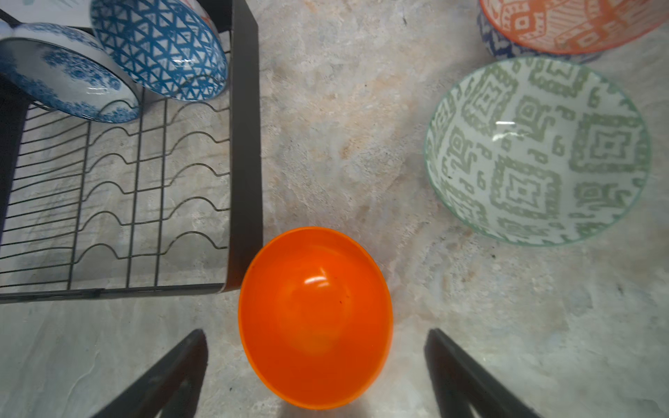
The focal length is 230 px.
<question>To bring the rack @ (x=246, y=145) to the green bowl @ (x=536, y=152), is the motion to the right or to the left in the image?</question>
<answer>right</answer>
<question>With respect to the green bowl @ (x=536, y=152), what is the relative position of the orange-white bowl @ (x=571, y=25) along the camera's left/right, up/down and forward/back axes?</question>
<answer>right by 1.6 in, up by 4.0 in, forward by 0.5 in</answer>
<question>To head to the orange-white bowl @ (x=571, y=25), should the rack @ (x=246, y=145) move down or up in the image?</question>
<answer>up</answer>
